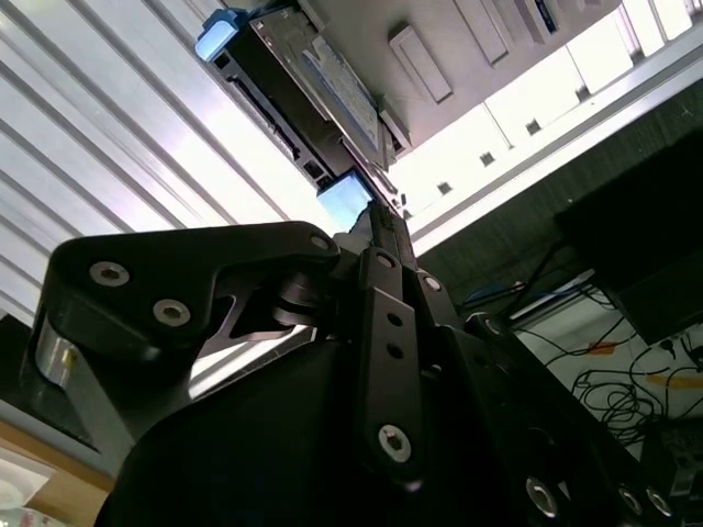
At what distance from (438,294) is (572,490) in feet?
0.190

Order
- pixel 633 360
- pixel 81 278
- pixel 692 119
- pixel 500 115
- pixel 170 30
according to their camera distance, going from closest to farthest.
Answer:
pixel 81 278, pixel 170 30, pixel 500 115, pixel 692 119, pixel 633 360

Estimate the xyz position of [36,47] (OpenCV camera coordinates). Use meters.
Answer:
(-0.221, -0.150, 0.303)

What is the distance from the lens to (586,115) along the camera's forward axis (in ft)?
1.050

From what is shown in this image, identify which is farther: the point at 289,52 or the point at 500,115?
the point at 500,115

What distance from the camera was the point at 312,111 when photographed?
0.569 ft

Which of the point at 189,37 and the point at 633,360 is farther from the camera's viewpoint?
the point at 633,360

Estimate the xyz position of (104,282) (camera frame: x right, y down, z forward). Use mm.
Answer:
(-43, 4, 76)

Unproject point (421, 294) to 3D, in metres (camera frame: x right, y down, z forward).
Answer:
(0.019, 0.009, 0.118)

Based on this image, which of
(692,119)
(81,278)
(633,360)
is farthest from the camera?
(633,360)

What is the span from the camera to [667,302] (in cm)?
101.4

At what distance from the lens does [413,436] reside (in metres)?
0.070

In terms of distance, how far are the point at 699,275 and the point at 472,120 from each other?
96.9 cm

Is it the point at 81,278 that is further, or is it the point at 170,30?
the point at 170,30

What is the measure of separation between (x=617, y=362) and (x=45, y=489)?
4.916 ft

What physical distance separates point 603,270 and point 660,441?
856 mm

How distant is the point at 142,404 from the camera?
0.236ft

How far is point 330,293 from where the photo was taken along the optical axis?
0.118 metres

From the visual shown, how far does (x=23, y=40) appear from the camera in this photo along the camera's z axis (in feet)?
0.986

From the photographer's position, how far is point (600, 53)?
0.972 ft

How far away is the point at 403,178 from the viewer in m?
0.351

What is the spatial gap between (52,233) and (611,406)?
1685 mm

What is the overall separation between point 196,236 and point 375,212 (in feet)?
0.242
